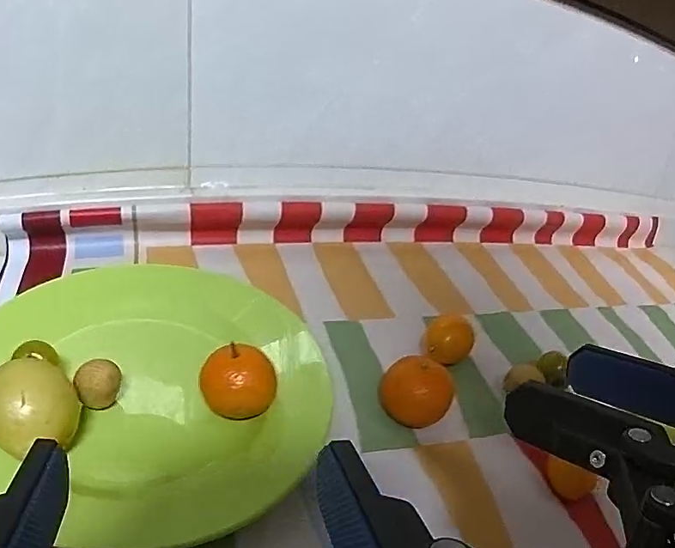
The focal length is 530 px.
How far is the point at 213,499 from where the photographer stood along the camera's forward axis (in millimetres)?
217

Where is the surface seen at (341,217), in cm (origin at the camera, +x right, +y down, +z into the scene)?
(0.4, -4.8, 45.0)

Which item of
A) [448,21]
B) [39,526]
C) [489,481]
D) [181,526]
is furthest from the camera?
[448,21]

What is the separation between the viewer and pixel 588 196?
567 millimetres

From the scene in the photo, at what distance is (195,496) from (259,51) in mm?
319

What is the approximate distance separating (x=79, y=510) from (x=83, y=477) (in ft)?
0.09

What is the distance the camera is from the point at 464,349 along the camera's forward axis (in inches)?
13.50

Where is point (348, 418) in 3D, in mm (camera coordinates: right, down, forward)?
(8, 81, 293)

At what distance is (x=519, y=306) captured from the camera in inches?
17.01

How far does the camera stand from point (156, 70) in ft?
1.19

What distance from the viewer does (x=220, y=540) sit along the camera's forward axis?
0.691 feet

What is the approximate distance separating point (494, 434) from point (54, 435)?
0.25 metres

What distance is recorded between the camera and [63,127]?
360 mm

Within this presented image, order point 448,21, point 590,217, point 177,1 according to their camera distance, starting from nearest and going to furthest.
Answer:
point 177,1
point 448,21
point 590,217

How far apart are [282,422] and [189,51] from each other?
10.90 inches

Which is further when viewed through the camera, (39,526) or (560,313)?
(560,313)

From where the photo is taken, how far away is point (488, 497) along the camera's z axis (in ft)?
0.86

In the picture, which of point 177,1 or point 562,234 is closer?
point 177,1

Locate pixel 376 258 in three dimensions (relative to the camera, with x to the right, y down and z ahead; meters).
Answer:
(0.034, -0.014, 0.456)

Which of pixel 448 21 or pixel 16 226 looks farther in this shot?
pixel 448 21

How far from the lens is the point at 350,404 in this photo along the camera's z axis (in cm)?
30.3

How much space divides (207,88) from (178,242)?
0.13 m

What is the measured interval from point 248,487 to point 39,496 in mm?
153
